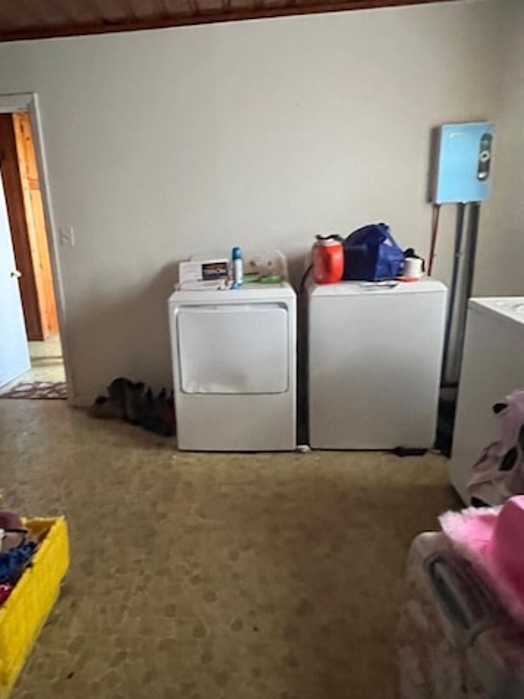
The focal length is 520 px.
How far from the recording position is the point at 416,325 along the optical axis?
8.57ft

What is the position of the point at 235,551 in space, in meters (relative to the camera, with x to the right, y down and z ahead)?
(-0.11, 0.78, 1.97)

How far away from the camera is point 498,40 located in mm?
3006

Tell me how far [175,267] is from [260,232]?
0.57 metres

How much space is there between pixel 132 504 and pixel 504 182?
2.71 meters

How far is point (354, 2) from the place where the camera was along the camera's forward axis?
2912mm

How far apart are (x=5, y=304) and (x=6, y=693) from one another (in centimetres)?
326

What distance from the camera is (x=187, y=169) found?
3.10 meters

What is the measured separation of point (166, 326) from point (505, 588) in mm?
2701

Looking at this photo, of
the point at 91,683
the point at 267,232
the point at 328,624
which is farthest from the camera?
the point at 267,232

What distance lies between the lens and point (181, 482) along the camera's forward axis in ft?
8.14

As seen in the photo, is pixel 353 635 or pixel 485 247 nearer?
pixel 353 635

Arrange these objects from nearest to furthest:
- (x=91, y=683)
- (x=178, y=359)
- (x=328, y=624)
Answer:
(x=91, y=683), (x=328, y=624), (x=178, y=359)

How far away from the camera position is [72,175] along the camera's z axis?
309 cm

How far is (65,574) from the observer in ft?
5.88

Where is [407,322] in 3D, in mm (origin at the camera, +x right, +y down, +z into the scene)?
(686, -125, 2611)

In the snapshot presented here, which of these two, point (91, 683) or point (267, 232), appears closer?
point (91, 683)

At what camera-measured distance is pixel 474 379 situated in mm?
2235

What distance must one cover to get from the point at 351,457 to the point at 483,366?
33.4 inches

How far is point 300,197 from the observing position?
317cm

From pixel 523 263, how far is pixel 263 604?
8.53ft

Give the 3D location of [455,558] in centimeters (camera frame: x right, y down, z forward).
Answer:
(35, 39, 99)

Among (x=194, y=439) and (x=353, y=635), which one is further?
(x=194, y=439)
